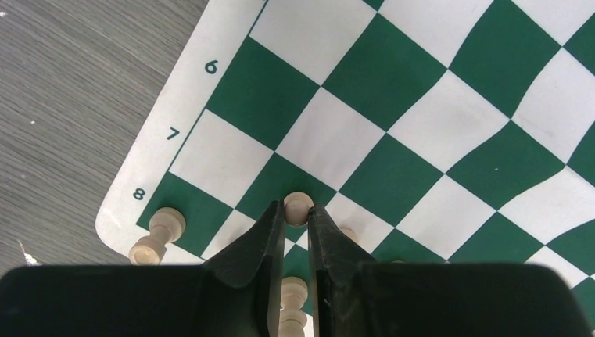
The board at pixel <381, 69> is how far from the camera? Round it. The camera is 14 cm from the board at pixel <381, 69>.
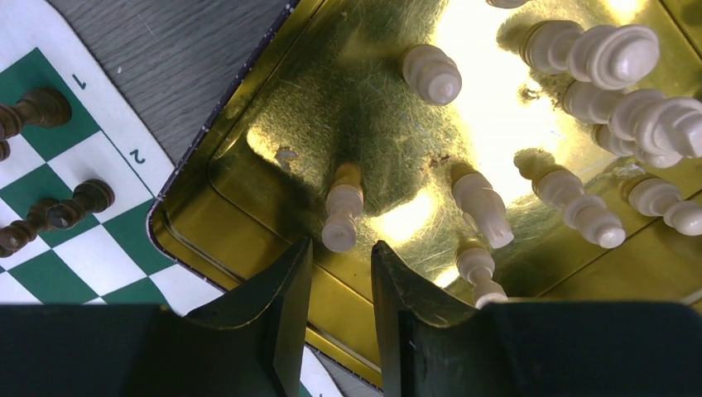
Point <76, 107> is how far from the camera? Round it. The camera is 15 cm from point <76, 107>.
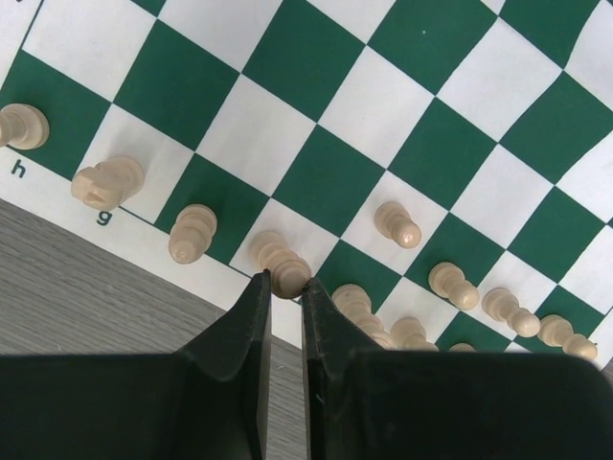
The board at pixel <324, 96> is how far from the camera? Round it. The camera is 17 cm from the board at pixel <324, 96>.
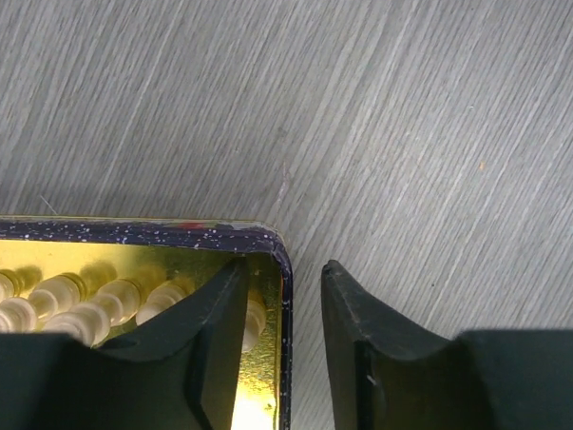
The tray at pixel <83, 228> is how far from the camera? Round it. The camera is 16 cm from the tray at pixel <83, 228>.
